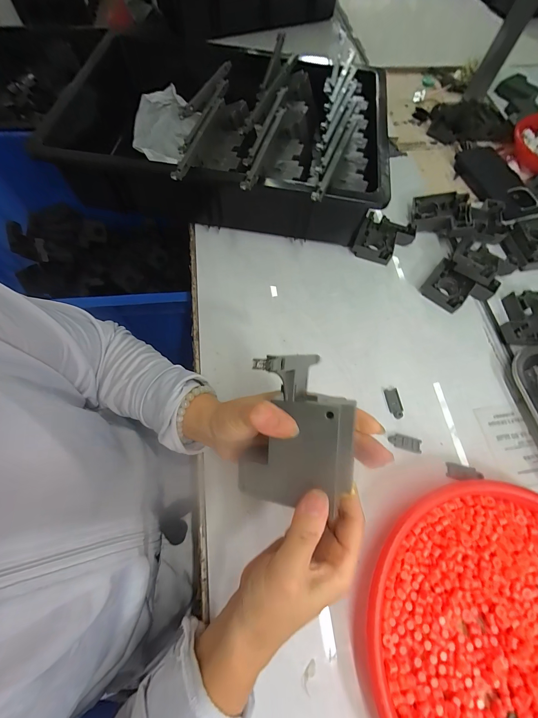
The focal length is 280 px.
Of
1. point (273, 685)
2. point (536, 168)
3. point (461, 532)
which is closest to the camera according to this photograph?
point (273, 685)

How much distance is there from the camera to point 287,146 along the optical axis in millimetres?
373

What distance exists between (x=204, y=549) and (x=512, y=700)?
28.1 cm

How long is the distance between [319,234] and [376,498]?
1.162 ft

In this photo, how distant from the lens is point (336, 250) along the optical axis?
0.42 meters

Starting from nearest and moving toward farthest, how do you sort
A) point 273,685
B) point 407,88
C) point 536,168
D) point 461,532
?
1. point 273,685
2. point 461,532
3. point 536,168
4. point 407,88

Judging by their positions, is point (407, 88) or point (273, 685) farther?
point (407, 88)

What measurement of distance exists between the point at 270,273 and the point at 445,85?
2.196ft

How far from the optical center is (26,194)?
713 mm

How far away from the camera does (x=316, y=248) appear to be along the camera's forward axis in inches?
16.89

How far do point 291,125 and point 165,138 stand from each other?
0.24m

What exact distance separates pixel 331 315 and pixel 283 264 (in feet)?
0.35

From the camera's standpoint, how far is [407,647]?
0.24 metres

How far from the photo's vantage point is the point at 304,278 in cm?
40.1

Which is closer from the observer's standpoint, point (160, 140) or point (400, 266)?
point (400, 266)

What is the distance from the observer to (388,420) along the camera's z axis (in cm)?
33.2

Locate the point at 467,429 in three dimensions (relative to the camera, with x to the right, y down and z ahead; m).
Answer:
(0.234, 0.083, 0.334)

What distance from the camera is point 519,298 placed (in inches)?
15.37

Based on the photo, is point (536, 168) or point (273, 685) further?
point (536, 168)

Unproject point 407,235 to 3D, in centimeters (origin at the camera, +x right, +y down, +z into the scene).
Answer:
(20.8, -18.5, 42.5)

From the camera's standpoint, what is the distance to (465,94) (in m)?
0.61

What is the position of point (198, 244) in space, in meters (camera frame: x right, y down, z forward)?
(-0.107, -0.174, 0.428)

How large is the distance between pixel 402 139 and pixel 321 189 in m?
0.40
